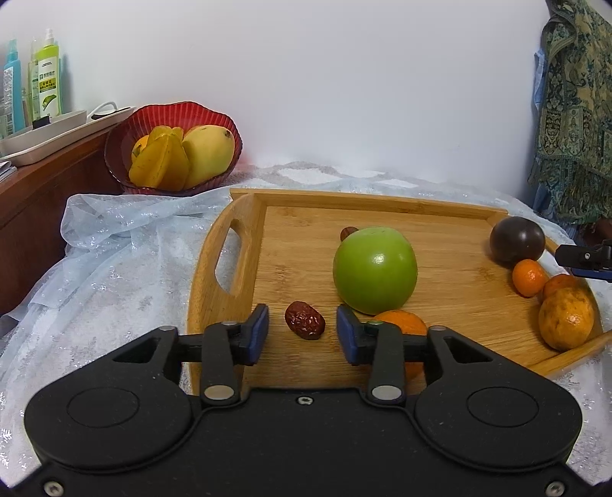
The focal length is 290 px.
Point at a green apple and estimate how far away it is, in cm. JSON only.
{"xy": [375, 261], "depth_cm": 17.1}
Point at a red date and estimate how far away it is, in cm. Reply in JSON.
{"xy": [302, 318], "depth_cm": 16.8}
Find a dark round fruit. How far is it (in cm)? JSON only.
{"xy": [517, 239], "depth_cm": 22.2}
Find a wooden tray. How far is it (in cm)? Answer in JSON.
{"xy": [287, 232], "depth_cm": 28.1}
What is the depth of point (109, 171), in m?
0.317
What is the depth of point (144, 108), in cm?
40.2
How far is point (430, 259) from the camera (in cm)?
25.6
